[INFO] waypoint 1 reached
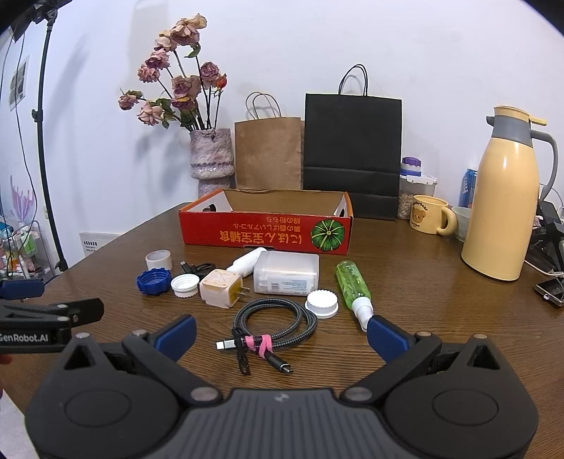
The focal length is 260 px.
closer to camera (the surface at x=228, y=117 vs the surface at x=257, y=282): The surface at x=257, y=282
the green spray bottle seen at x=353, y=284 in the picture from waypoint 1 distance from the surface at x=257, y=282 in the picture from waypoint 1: 12.0 cm
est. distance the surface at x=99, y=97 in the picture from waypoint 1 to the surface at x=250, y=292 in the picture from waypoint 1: 113.3 cm
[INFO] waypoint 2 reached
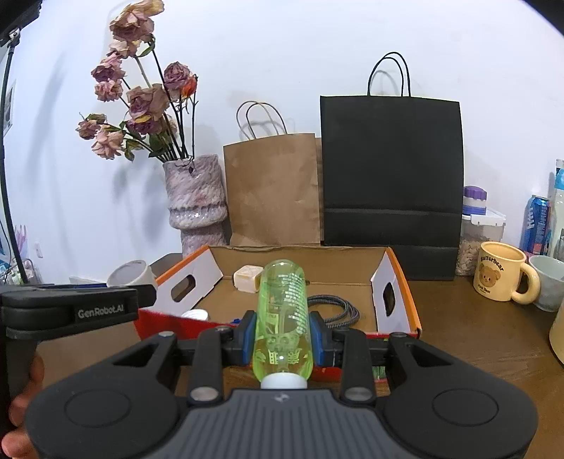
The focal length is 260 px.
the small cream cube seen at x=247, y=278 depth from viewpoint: 43.0 cm
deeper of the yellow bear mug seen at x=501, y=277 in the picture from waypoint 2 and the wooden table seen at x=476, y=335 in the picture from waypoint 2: The yellow bear mug
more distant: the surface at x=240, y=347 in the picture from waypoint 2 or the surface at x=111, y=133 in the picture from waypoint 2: The surface at x=111, y=133 in the picture from waypoint 2
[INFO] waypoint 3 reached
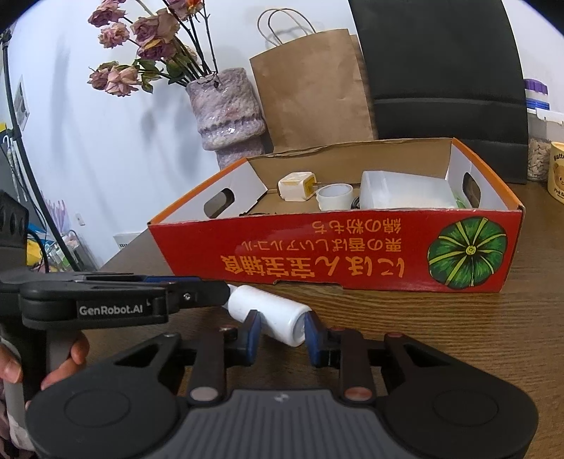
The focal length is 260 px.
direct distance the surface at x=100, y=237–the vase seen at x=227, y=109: 118.5 cm
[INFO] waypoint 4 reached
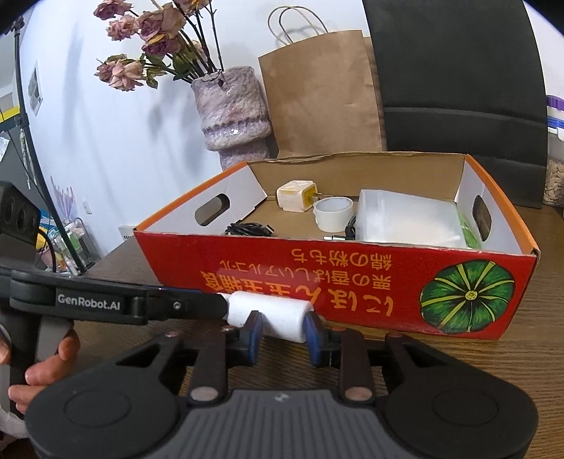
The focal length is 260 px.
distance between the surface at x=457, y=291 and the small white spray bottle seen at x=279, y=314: 10.3 cm
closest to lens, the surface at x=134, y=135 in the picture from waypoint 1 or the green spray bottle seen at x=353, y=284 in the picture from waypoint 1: The green spray bottle seen at x=353, y=284 in the picture from waypoint 1
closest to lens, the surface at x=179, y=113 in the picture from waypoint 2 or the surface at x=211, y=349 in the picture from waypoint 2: The surface at x=211, y=349 in the picture from waypoint 2
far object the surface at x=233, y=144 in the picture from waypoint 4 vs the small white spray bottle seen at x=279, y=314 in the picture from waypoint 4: The surface at x=233, y=144 in the picture from waypoint 4
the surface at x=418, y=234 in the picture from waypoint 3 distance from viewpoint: 14.9 cm
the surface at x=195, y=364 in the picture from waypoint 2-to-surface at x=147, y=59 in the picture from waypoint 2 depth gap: 43.9 cm
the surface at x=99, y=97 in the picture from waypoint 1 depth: 77.0 cm
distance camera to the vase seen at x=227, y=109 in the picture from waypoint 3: 41.2 cm
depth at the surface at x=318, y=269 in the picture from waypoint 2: 44.6 cm
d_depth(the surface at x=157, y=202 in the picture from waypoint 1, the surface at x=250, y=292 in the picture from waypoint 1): 57.1 cm
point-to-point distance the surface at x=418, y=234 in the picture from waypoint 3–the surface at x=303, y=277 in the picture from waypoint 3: 9.7 cm
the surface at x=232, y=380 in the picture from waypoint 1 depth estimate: 21.7 cm
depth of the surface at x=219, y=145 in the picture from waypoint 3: 44.7 cm
